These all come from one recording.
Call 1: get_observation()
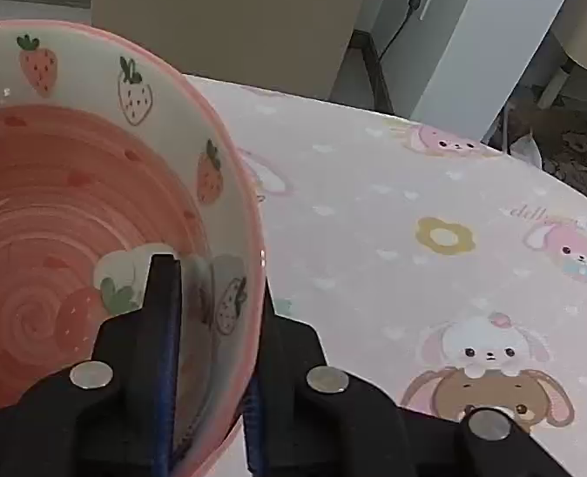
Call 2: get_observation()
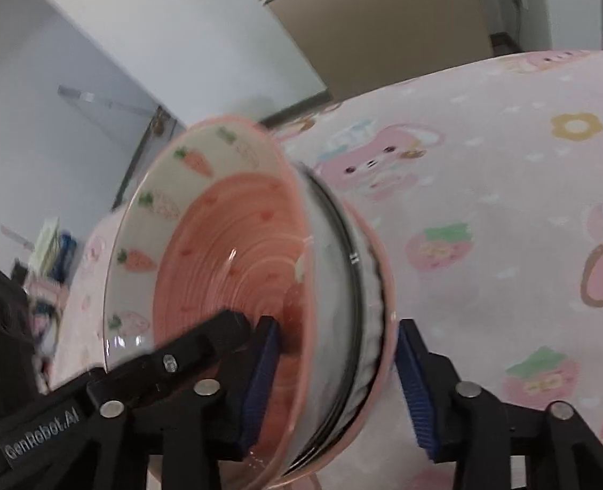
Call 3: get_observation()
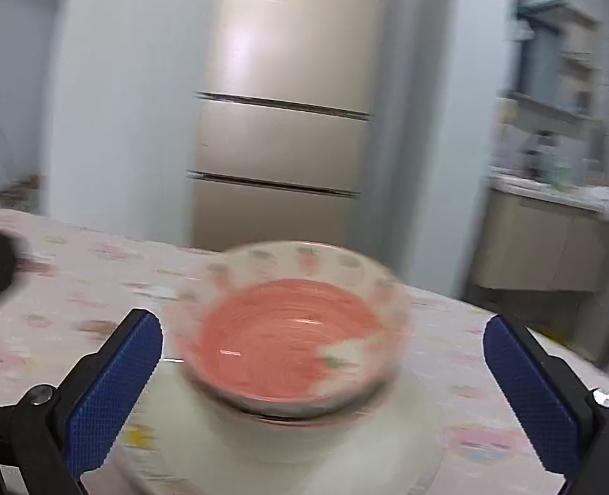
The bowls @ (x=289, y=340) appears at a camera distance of 24 cm.
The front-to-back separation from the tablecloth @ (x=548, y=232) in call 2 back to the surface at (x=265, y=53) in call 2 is 118 cm.
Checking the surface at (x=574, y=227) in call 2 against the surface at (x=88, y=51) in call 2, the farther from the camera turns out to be the surface at (x=88, y=51) in call 2.
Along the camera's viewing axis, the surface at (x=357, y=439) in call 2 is 13 cm out.
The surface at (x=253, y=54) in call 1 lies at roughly 102 cm from the camera.
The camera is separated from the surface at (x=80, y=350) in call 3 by 29 cm.
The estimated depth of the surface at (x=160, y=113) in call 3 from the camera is 156 cm.
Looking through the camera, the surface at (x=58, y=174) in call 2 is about 207 cm away.
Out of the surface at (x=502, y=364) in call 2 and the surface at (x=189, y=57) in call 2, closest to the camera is the surface at (x=502, y=364) in call 2.
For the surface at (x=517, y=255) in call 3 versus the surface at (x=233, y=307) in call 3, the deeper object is the surface at (x=517, y=255) in call 3.
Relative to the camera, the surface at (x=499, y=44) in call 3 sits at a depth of 110 cm.
